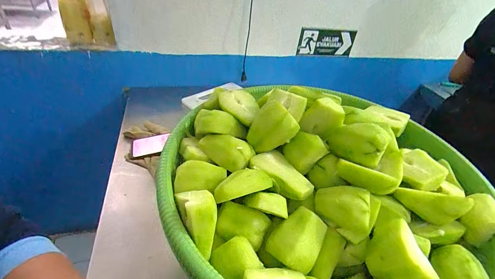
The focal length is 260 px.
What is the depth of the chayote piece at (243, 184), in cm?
33.8
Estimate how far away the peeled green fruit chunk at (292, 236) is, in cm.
32.1
